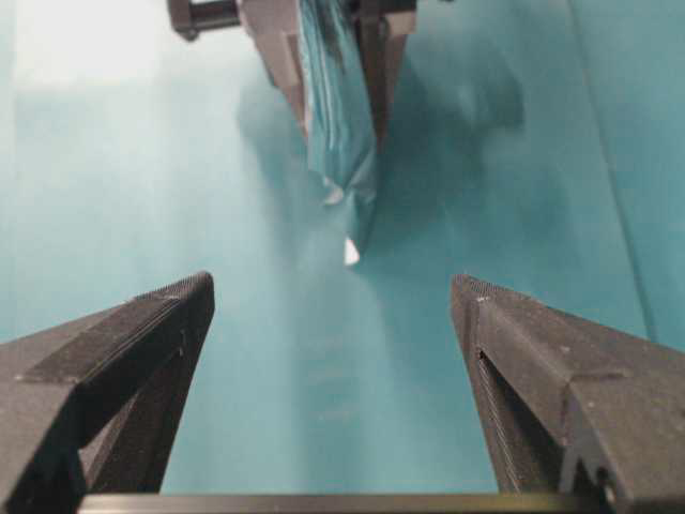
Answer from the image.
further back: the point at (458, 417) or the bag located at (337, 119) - The point at (458, 417)
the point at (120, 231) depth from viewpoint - 387 millimeters
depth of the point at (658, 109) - 396 millimeters
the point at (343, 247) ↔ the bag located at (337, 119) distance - 162 millimeters
